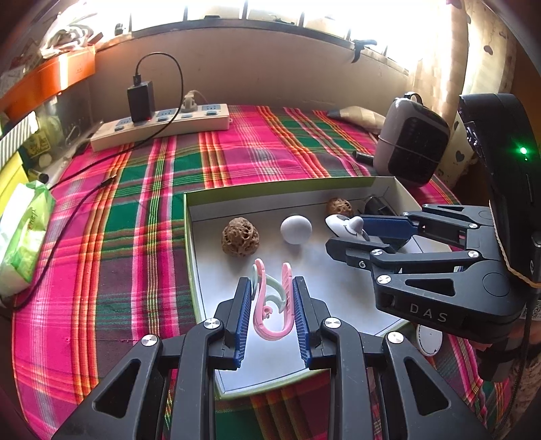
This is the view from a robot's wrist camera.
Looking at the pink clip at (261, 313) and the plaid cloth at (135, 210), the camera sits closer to the pink clip.
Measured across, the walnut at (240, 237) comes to 3 centimeters.
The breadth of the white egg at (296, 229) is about 3 centimeters.
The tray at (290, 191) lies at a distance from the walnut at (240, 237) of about 7 centimeters.
